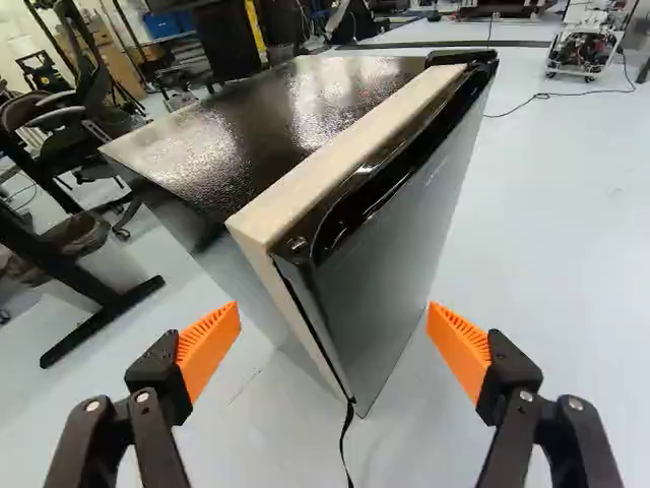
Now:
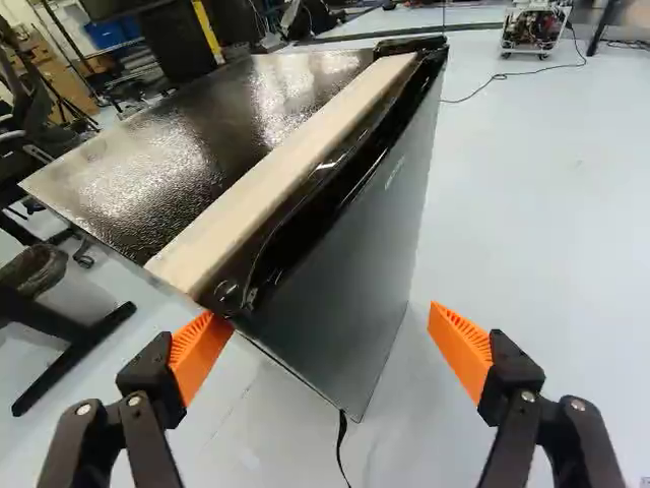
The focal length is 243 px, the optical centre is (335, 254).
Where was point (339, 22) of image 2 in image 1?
[382, 30]
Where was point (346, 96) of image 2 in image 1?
[397, 98]
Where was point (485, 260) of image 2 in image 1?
[508, 278]
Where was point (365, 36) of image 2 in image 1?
[407, 45]
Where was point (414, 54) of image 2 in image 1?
[464, 65]
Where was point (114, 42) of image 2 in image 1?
[168, 33]
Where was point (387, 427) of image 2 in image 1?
[390, 427]
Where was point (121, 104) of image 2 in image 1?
[168, 92]
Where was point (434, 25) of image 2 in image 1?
[478, 40]
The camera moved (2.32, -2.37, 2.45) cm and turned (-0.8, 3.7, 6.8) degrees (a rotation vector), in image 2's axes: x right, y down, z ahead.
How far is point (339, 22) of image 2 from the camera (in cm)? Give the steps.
Match in image 1: (382, 30)
Lens distortion: small
With the camera's turn undone = (382, 30) rotated by (0.8, -3.7, -6.8) degrees = (339, 22)
Parallax in x = 339 - 339 = 0 px, too small to triangulate
Depth ≈ 514.3 cm
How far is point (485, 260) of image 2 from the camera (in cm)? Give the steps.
Match in image 1: (508, 278)
Lens distortion: small
With the camera's turn undone = (508, 278) rotated by (0.8, -3.7, -6.8) degrees = (487, 255)
Parallax in y = 255 - 260 = -5 px, too small to triangulate
Depth ≈ 103.1 cm
